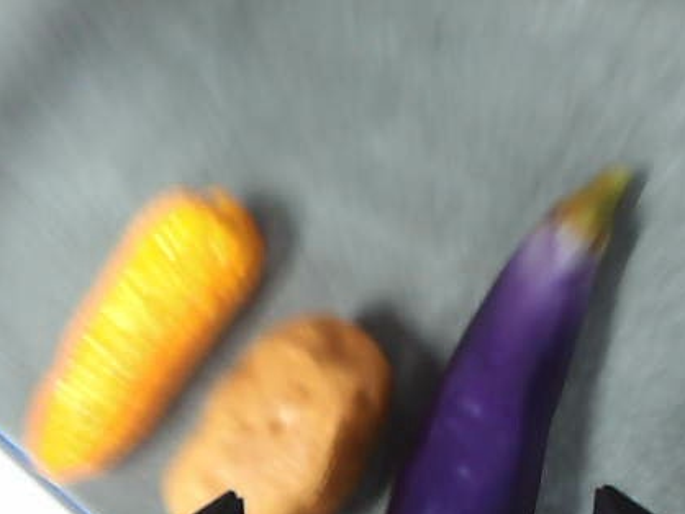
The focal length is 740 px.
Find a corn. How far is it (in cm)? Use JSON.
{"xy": [141, 329], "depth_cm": 28.9}
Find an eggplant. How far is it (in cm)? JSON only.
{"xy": [487, 437], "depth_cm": 22.7}
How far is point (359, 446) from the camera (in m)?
0.25
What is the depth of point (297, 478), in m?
0.24
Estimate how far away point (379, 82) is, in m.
0.31
